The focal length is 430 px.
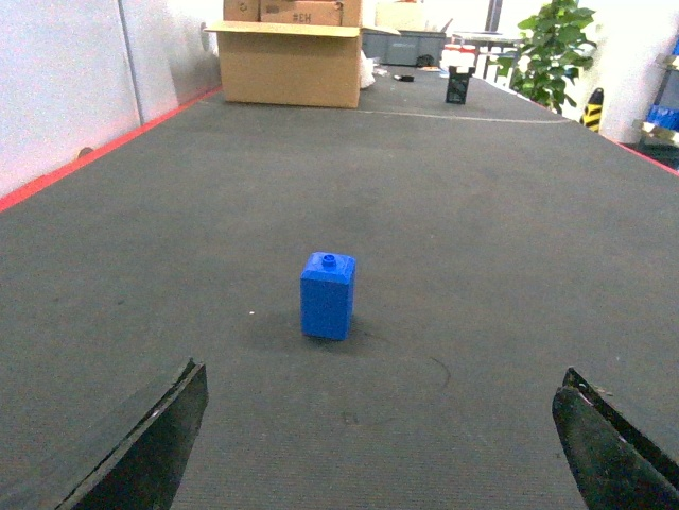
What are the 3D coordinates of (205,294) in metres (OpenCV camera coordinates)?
(-0.160, 0.033, 0.476)

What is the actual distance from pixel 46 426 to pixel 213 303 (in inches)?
7.13

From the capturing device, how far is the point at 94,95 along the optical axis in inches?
37.23

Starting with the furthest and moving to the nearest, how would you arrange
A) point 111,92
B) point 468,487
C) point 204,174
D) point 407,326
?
point 111,92 → point 204,174 → point 407,326 → point 468,487

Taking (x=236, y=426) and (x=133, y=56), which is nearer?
(x=236, y=426)

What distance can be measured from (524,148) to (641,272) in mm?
615

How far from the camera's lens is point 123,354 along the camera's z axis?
0.391 meters

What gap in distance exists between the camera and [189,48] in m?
1.413

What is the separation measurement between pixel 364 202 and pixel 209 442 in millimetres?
495

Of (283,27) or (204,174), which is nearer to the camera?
(204,174)

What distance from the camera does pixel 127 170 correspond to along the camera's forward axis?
2.717 ft

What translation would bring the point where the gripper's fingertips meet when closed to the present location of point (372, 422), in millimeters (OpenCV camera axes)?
(10, 101, 237)

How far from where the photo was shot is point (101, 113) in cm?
97.1

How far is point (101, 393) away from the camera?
0.351 metres

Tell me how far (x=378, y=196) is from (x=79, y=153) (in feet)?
2.148

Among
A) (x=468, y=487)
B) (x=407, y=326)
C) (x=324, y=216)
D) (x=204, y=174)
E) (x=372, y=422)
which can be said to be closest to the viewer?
(x=468, y=487)

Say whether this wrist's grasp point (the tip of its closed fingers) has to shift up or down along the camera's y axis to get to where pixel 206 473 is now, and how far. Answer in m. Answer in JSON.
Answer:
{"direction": "down", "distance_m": 0.122}

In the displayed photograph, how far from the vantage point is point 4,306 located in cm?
44.9

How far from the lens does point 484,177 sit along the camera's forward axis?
877mm

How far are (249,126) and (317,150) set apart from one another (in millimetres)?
281

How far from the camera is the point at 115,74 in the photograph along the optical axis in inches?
39.81

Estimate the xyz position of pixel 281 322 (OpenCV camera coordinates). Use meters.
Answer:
(-0.069, 0.058, 0.438)

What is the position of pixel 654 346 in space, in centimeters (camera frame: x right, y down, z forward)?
(30.7, 8.2, 42.8)

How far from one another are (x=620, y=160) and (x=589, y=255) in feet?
1.910

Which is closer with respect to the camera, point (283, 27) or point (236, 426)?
point (236, 426)

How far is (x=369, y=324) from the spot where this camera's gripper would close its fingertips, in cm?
34.2

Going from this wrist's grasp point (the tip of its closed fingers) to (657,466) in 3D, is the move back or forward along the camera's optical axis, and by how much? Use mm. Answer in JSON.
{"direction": "back", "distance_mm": 26}
